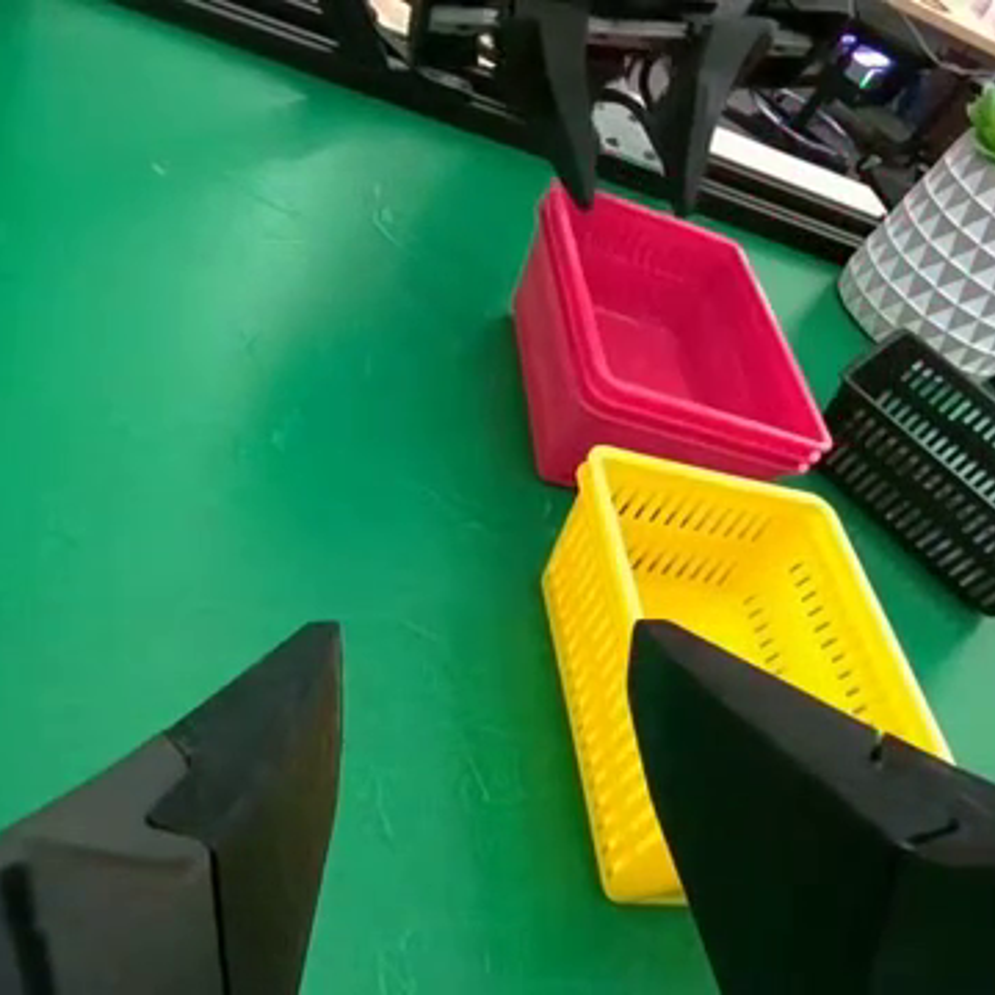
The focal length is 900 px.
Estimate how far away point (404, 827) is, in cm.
26.7
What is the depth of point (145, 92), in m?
0.466
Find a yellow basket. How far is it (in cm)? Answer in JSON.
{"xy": [700, 548], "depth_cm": 35.1}
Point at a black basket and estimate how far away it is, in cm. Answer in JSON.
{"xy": [993, 509], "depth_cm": 42.2}
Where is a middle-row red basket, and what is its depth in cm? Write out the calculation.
Location: (717, 377)
Opposite edges: (518, 337), (778, 327)
Apparent span = √((778 − 518)² + (337 − 327)²) = 260 px
Real span ≈ 11.6 cm
Depth = focal length × real span ÷ apparent span = 900 × 11.6 ÷ 260 = 40.2 cm
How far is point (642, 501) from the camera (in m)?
0.330
